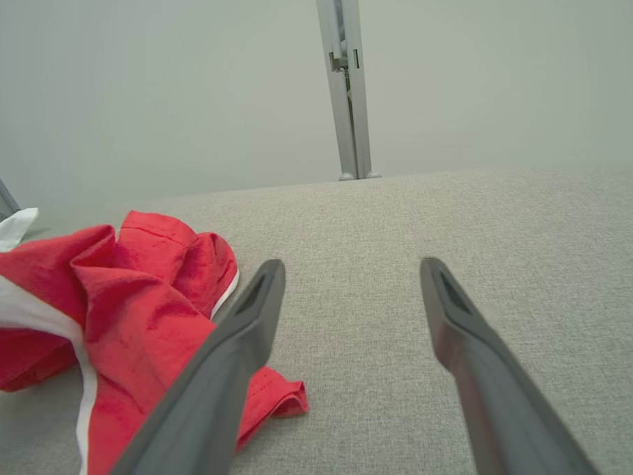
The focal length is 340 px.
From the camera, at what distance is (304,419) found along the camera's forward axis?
0.201 meters

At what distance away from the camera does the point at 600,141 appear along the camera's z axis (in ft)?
2.264

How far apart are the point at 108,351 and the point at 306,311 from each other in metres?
0.132

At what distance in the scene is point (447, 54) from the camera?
662 millimetres

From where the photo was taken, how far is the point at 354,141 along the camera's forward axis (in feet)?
2.613

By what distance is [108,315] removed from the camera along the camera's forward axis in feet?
0.727

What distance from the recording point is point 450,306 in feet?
0.277

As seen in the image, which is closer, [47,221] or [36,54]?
[47,221]

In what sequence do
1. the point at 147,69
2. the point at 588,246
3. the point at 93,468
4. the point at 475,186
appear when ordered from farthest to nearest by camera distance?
the point at 147,69, the point at 475,186, the point at 588,246, the point at 93,468

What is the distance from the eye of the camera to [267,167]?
2.839ft

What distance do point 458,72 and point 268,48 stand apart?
1.287 feet

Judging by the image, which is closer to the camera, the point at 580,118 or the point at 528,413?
the point at 528,413

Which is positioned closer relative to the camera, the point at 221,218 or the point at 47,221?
the point at 221,218

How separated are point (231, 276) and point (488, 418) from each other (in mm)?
260

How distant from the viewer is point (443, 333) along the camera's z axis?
8.2 centimetres

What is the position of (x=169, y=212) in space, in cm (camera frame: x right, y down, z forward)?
(-19.8, -3.4, 48.0)

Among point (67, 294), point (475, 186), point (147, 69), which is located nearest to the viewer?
point (67, 294)

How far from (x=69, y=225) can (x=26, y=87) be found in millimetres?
594

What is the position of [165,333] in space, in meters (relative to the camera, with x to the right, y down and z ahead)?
(-0.092, 0.059, 0.216)

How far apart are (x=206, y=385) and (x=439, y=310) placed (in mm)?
57

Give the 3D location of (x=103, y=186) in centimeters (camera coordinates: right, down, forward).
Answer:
(-57.7, -13.9, 96.6)

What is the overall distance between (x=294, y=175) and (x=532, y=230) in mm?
632

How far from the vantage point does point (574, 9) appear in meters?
0.582
